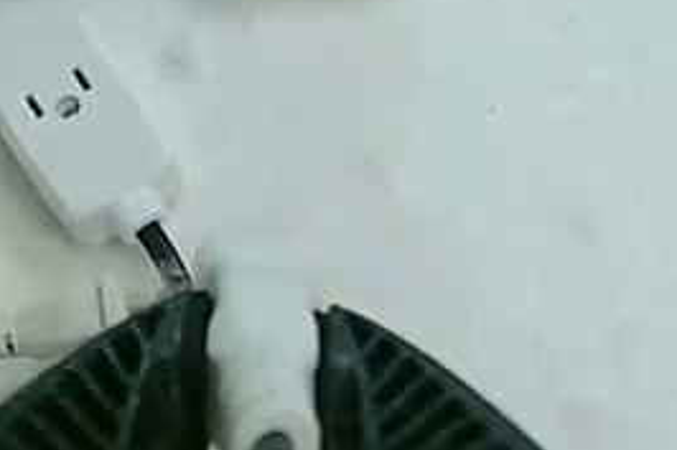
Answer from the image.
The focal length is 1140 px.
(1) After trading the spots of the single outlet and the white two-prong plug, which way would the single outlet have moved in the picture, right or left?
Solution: Right.
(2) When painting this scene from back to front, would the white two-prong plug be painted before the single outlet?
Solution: No.
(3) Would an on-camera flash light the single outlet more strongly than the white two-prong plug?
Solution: No.
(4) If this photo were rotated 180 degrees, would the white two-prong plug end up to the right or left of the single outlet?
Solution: Left.
